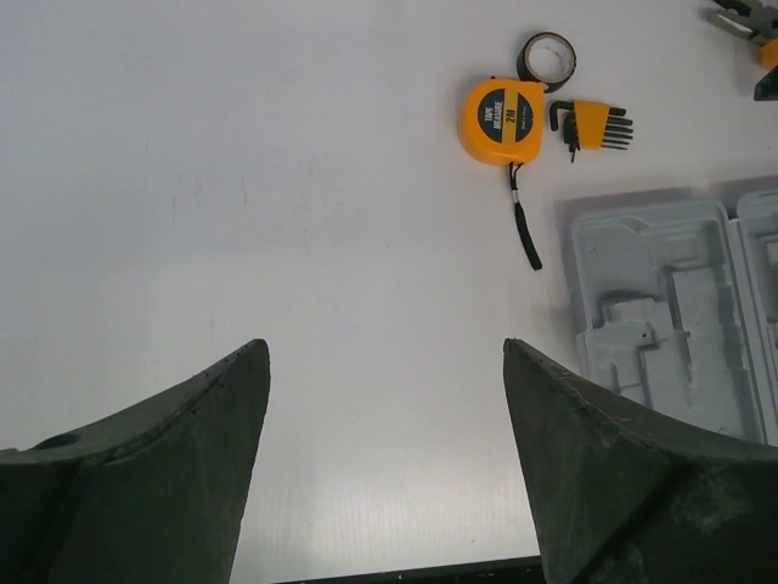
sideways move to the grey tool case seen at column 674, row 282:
Right: 206 millimetres
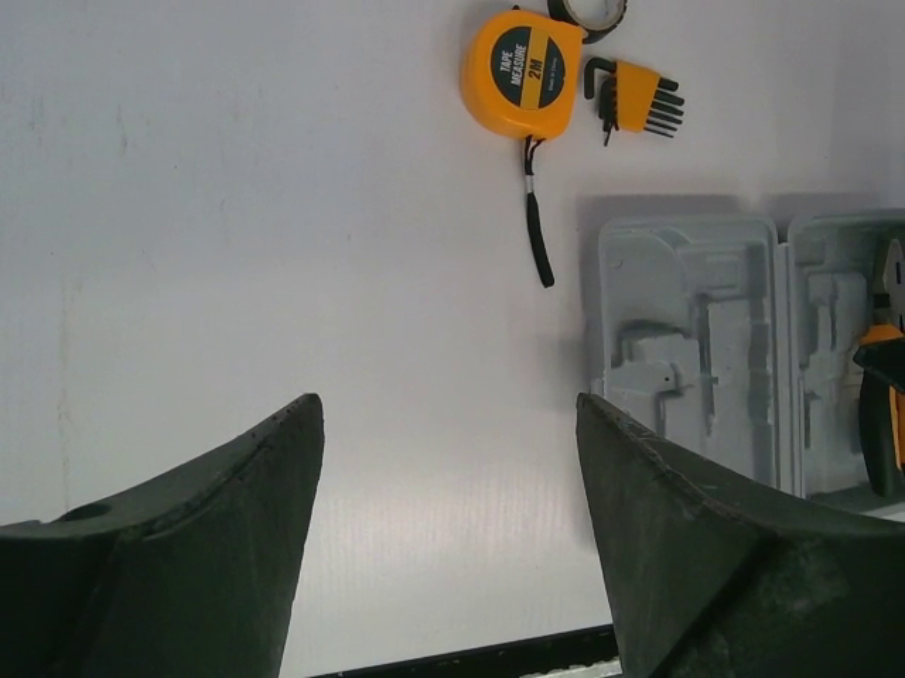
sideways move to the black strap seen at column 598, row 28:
Right: 80 millimetres
